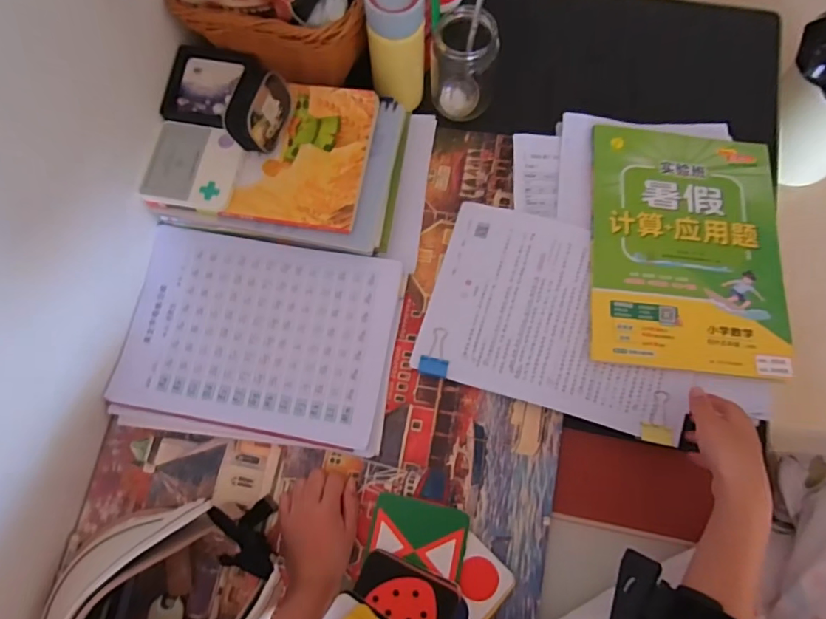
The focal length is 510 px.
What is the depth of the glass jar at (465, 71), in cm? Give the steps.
Edges: (465, 5), (465, 122)
Actual size: about 14.1 cm
Size in pixels = 122 - 5 = 117 px
Depth = focal length * actual size / size in pixels = 510 * 14.1 / 117 = 61.5 cm
